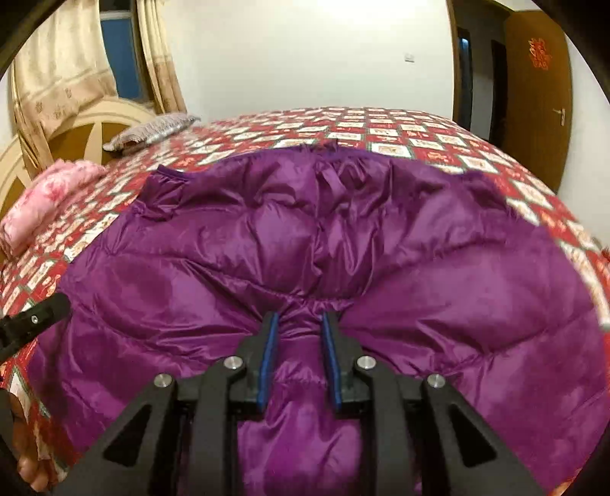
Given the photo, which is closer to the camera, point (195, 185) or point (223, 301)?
point (223, 301)

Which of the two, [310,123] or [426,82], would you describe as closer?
[310,123]

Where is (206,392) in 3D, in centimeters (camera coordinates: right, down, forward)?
(-2.9, 4.0, 6.0)

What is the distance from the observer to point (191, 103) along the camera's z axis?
5.256ft

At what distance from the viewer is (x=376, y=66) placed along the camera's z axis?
4.540ft

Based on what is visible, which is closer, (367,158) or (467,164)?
(367,158)

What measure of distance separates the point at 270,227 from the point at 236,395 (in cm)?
10.3

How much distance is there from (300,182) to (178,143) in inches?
36.10

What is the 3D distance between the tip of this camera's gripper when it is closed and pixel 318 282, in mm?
27

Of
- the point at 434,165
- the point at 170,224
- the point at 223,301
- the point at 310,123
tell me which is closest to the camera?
the point at 223,301

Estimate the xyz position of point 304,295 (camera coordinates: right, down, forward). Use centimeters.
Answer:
(0.3, 1.9, 13.3)

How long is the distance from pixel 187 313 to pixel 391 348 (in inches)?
4.38

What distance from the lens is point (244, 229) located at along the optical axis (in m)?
0.146

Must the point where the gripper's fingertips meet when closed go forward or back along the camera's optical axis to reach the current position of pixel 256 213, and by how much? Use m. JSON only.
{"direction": "forward", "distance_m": 0.024}

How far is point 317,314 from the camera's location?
4.97 inches

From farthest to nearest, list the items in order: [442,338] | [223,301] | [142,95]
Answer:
[142,95]
[223,301]
[442,338]

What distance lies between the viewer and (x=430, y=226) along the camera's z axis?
0.131 meters

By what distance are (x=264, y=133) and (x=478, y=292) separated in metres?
0.671

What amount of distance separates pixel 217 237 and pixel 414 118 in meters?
0.951

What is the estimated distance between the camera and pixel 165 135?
1.080 meters

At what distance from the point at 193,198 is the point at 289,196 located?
0.087 metres

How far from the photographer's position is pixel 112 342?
11.0 cm

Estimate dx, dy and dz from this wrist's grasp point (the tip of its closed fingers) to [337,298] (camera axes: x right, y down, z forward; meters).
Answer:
(0.020, -0.016, 0.003)

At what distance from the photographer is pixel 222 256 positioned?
137 millimetres

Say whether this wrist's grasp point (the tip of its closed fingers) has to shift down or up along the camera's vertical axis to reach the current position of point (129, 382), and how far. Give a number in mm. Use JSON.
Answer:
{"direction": "down", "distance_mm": 35}

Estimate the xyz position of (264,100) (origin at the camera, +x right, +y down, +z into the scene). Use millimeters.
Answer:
(-323, -1433, 1714)

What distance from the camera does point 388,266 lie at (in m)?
0.128
